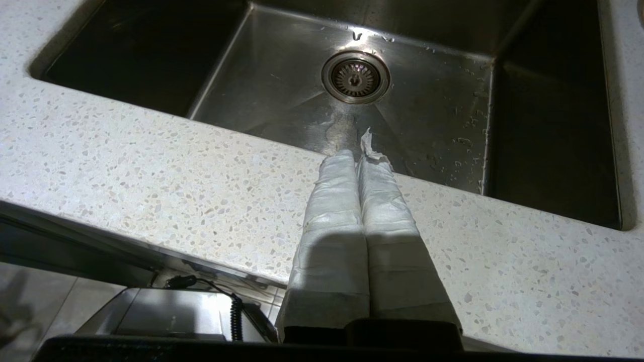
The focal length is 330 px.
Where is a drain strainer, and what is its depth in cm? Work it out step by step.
Pixel: (354, 71)
Edges: (322, 77), (388, 77)
Size in the image = 388 - 322 = 66 px
Real size ≈ 11.7 cm
Depth = focal length · real size / size in the image = 330 · 11.7 / 66 = 58.5 cm
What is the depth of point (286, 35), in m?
0.62
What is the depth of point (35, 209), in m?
0.21
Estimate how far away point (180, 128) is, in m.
0.24
